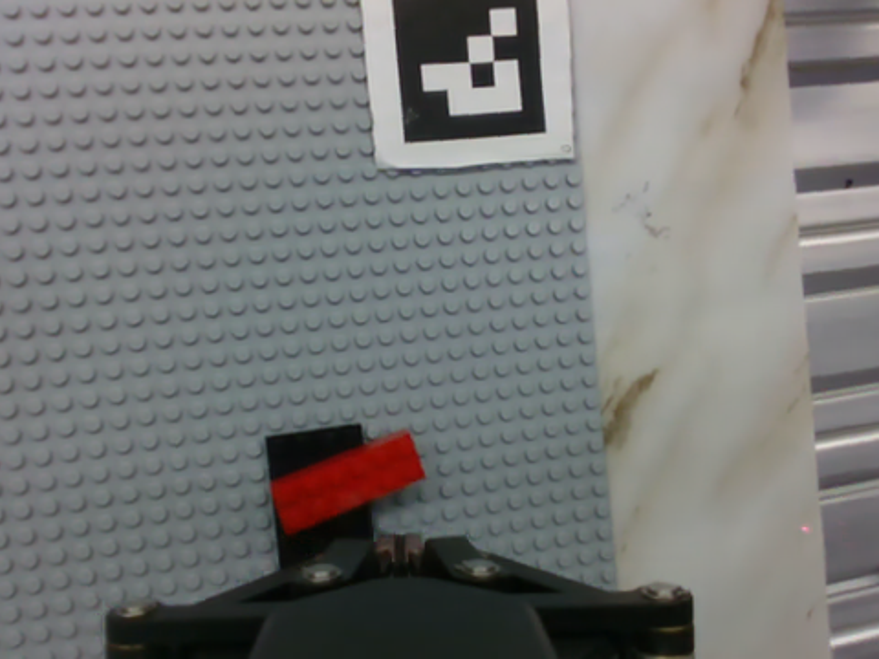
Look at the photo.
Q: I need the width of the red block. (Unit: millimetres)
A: 17 mm
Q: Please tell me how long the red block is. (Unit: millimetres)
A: 48 mm
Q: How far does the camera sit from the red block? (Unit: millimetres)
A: 269 mm
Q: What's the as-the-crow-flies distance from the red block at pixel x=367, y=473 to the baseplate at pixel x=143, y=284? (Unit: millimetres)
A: 94 mm
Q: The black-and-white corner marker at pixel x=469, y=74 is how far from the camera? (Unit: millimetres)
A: 280 mm
